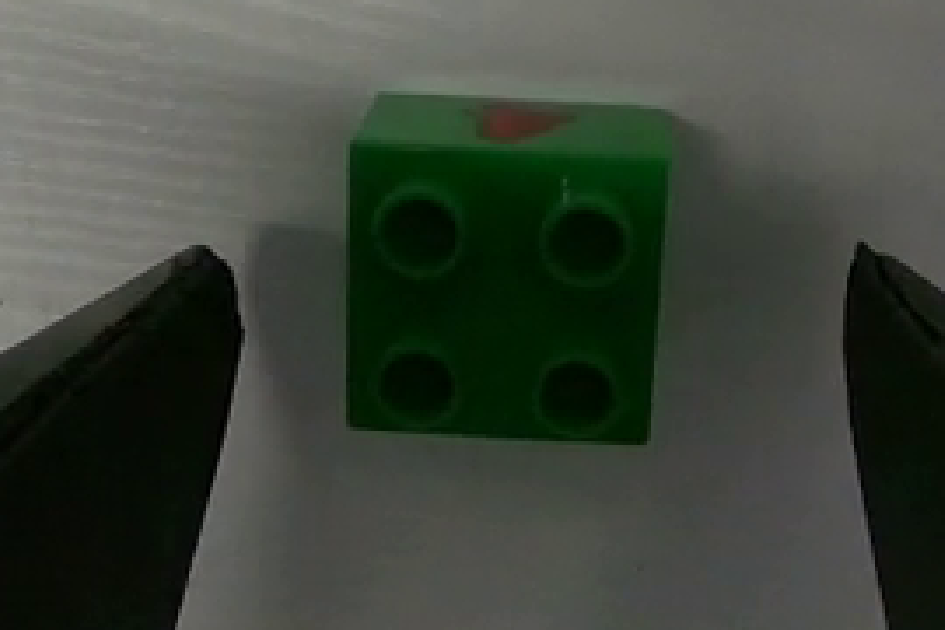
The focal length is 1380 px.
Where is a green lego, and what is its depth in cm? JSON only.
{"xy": [505, 222], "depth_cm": 13.5}
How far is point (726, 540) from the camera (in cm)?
16.8
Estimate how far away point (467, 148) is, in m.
0.13
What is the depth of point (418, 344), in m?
0.14
